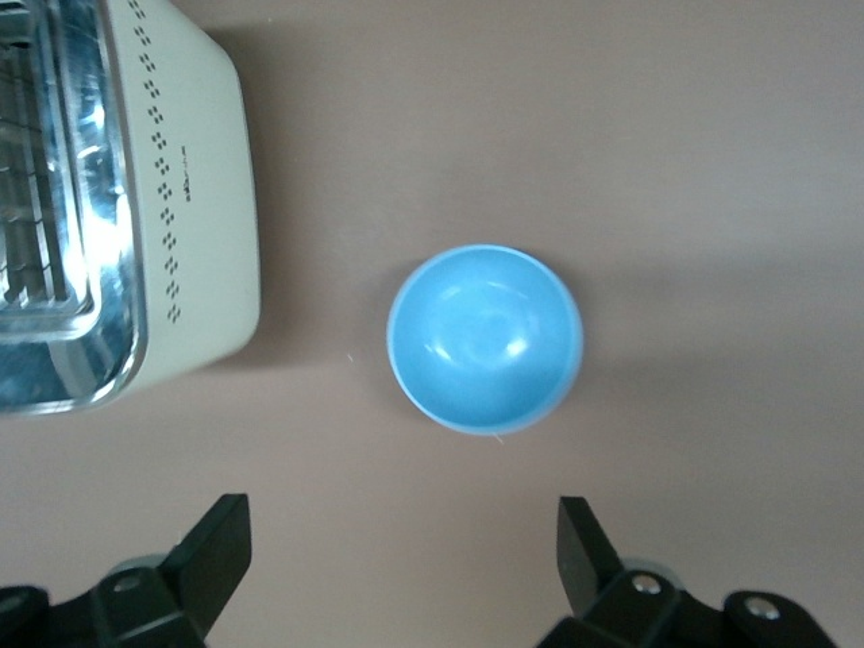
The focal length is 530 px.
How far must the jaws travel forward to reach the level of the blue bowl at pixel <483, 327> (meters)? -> ~0.244 meters
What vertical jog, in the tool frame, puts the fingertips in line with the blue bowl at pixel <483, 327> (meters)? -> 0.043 meters up
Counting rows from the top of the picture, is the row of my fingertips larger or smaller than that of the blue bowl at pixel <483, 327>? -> Larger
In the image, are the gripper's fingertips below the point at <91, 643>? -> No
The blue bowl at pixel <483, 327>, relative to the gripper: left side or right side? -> Right
